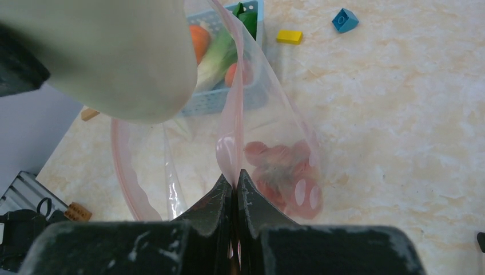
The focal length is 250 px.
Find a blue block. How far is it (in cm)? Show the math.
Pixel: (346, 21)
Opposite edges: (337, 14), (352, 29)
Apparent size = √((352 − 337)² + (29 − 14)²) = 21 px
Actual size ≈ 4.0 cm
Depth = focal length × actual size ÷ apparent size = 250 × 4.0 ÷ 21 = 47.6 cm
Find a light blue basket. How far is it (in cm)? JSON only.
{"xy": [206, 103], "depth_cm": 47.7}
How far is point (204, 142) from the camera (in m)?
0.495
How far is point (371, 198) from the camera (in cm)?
36.1
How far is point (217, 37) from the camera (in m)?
0.504
